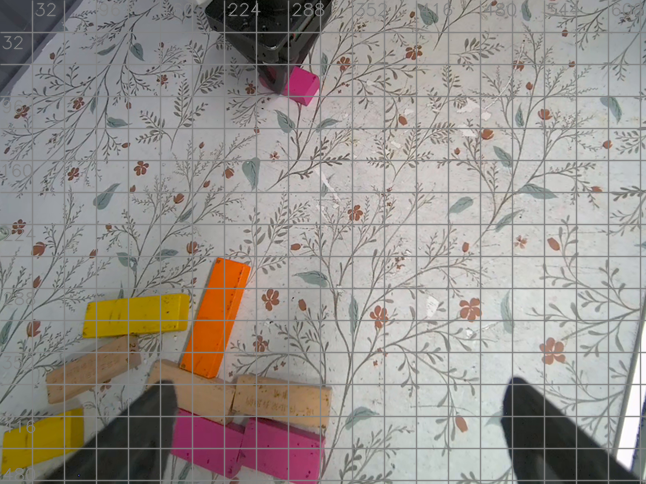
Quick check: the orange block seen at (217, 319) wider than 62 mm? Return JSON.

{"estimate": false}

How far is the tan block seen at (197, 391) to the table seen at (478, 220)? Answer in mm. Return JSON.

{"estimate_mm": 267}

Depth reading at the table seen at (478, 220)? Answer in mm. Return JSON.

{"estimate_mm": 289}

